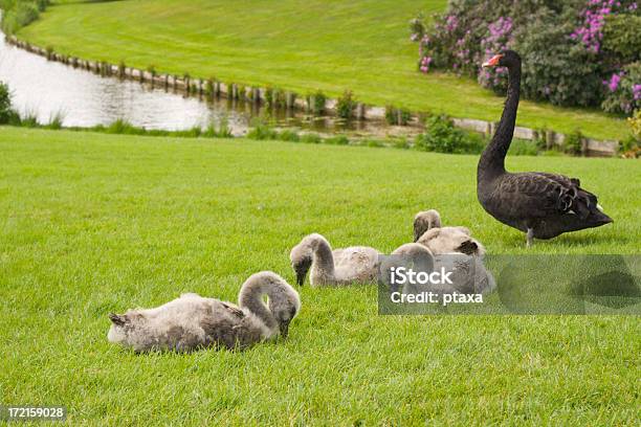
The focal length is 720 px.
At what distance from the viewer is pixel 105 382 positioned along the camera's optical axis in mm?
3768

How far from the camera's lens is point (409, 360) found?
162 inches

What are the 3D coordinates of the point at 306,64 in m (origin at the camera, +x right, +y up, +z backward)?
(-0.86, 9.10, -44.16)

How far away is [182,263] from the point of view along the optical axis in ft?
20.8

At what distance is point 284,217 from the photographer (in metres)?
8.63

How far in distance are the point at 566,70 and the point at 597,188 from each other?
2001cm

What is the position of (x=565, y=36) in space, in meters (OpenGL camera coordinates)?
(9.97, 7.24, -29.53)

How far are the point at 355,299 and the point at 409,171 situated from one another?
29.3ft

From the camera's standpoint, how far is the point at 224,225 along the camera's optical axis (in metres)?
8.16

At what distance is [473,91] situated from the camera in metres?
34.4

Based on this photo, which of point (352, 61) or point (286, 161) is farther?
point (352, 61)

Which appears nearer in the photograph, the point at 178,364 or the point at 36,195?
the point at 178,364

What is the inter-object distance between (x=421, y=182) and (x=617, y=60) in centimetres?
2052

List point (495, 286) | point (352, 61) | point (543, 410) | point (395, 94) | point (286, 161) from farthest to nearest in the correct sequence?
point (352, 61) → point (395, 94) → point (286, 161) → point (495, 286) → point (543, 410)

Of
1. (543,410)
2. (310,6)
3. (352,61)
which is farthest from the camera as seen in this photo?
(310,6)

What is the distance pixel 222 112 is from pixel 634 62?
17.6 metres

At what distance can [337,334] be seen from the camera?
461 cm

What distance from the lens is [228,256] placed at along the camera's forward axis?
6.56 metres

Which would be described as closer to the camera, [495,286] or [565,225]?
[495,286]

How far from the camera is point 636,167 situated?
1498 centimetres

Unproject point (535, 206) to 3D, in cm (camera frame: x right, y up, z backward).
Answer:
(196, 6, -661)

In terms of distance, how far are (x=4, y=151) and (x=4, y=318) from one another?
439 inches

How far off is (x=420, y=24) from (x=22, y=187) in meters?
33.2
